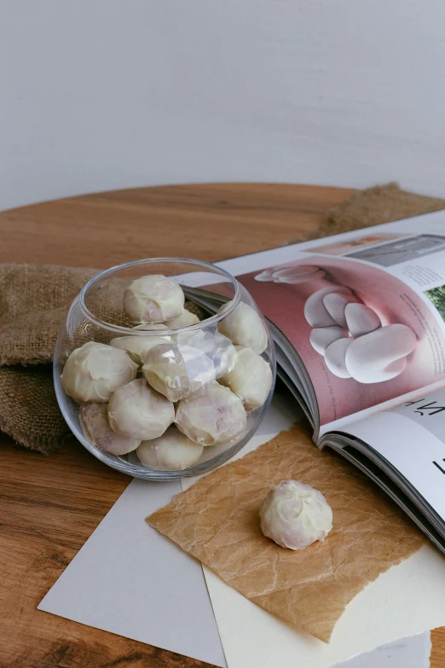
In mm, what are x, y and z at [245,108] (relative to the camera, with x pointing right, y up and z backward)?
(67, 646, -1943)

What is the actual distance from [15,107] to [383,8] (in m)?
1.03

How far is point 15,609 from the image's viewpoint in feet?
1.51

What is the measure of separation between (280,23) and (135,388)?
1.61 meters

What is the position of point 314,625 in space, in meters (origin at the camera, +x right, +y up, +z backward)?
(0.06, -0.19, -0.44)

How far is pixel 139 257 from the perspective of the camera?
3.12 feet

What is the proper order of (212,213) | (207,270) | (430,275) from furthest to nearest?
(212,213) → (430,275) → (207,270)

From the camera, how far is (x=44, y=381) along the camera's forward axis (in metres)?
0.66

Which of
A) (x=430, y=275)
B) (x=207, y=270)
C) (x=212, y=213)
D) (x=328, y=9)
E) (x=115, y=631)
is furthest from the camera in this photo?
(x=328, y=9)

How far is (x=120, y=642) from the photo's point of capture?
44 centimetres

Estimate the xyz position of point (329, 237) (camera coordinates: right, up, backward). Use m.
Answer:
(0.14, 0.13, -0.90)

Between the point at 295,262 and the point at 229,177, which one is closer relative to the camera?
the point at 295,262

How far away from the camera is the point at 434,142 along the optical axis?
6.36ft

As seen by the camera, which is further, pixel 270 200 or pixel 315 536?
pixel 270 200

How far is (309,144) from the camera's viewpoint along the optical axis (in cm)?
196

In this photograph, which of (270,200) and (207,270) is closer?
(207,270)

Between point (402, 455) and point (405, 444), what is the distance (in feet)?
0.05

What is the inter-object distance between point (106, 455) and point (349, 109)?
163 cm

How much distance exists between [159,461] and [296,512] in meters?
0.11

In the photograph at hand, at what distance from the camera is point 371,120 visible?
193 centimetres

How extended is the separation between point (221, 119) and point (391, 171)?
0.52m

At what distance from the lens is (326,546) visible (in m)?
0.51

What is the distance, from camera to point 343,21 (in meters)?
1.82
